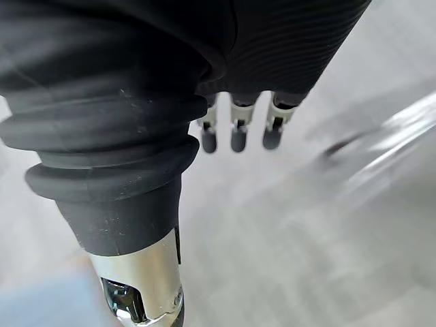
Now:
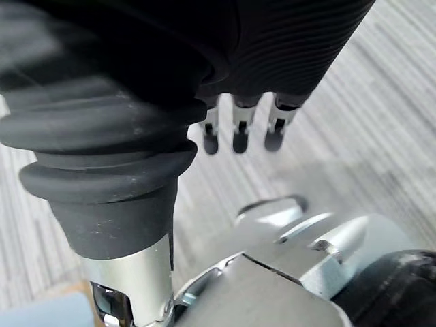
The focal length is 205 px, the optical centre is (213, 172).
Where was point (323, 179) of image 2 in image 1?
[301, 172]
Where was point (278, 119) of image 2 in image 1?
on the gripper
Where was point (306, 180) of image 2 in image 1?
[283, 171]
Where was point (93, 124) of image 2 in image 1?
on the gripper
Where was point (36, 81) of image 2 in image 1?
on the gripper
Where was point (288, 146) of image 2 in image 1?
hidden
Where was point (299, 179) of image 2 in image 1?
[277, 170]
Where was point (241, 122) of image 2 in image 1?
on the gripper
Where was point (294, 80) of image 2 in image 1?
on the gripper
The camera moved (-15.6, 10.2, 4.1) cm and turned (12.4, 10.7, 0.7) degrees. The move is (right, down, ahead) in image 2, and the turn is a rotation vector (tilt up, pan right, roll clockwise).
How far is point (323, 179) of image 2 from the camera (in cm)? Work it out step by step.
In image 1: (301, 172)
Lens distortion: small
Without the rotation = (301, 172) rotated by (-12.4, -10.7, -0.7) degrees = (260, 215)
Shift in x = 260 - 323 = -63 px
Pixels from centre = 260 - 213 = 47 px
Depth = (focal length * move right - pixels from centre * move ahead) / shift = (205 * (-15.6) - 47 * 4.1) / (-63) = (-3198 - 192.7) / (-63) = -3390.7 / (-63) = 53.8 cm
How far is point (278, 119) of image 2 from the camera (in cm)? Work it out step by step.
In image 1: it moves with the camera, so can't triangulate
Estimated depth: about 14.6 cm
